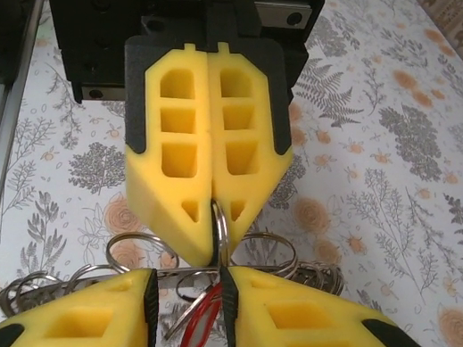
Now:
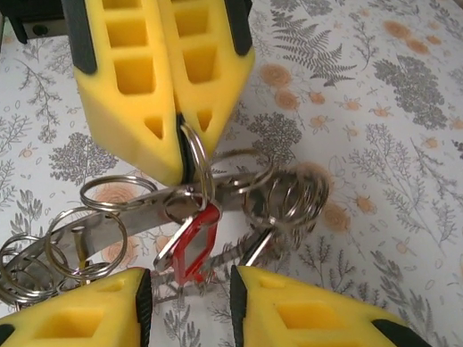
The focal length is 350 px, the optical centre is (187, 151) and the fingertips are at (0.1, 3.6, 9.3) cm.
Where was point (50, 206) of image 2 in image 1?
[66, 210]
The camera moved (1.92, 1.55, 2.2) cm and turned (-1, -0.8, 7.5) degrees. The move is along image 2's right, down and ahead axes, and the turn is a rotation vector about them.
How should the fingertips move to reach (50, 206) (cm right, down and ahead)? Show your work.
Same point in image 1: (66, 210)
Lens distortion: small
With the camera's turn undone = (66, 210) rotated by (1, 0.8, -7.5) degrees = (80, 218)
Disparity in x = 80 - 50 = 30 px
Pixels from centre = 80 - 187 = -107 px
Depth = (focal length * move right - pixels from centre * move ahead) / disparity = (350 * 1.92 - (-107) * 2.2) / 30 = (672 - (-235.4)) / 30 = 907.4 / 30 = 30.2 cm
Right of the camera = (x - centre x) * depth / focal length = (50 - 187) * 30.2 / 350 = -11.8 cm
Down from the camera = (y - centre y) * depth / focal length = (206 - 151) * 30.2 / 350 = 4.7 cm
Offset = (right, down, depth) - fingertips = (-11.8, 4.7, 30.2) - (0.1, 3.6, 9.3) = (-11.9, 1.1, 20.9) cm
Would the fingertips close on that exact spot? no
